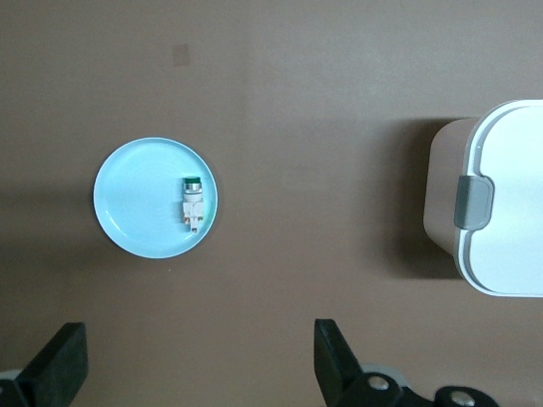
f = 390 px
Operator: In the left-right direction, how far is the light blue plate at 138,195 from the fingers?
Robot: left: 125 millimeters
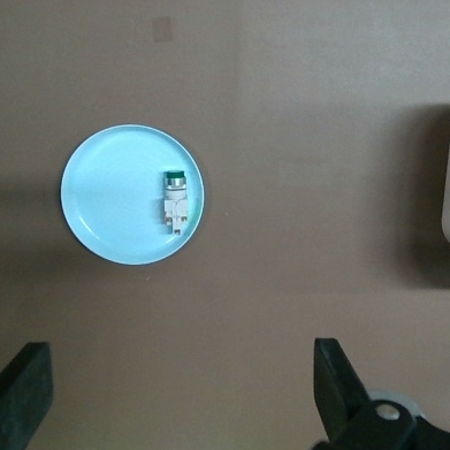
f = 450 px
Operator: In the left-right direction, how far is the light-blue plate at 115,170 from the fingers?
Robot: left: 118 millimeters
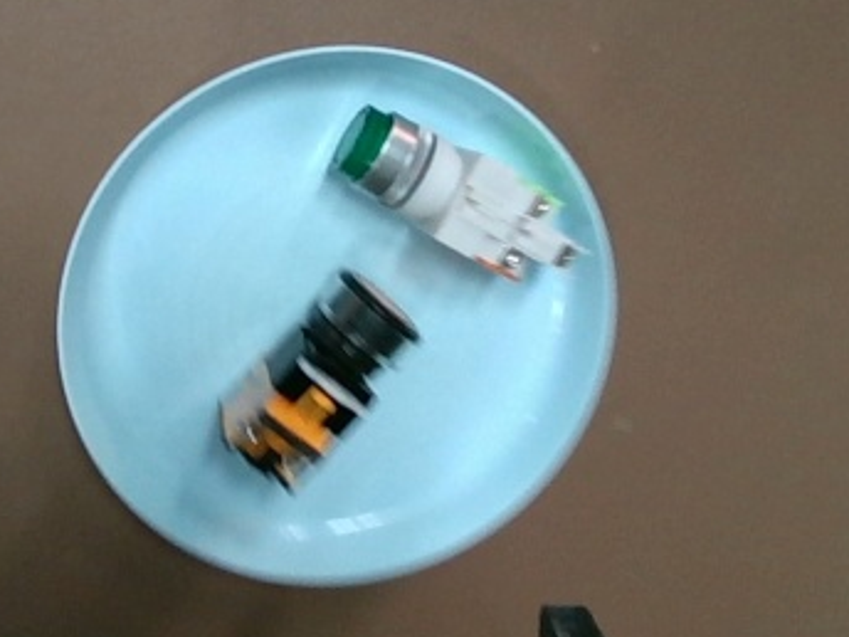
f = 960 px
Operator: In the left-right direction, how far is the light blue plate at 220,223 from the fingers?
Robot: left: 24 millimeters
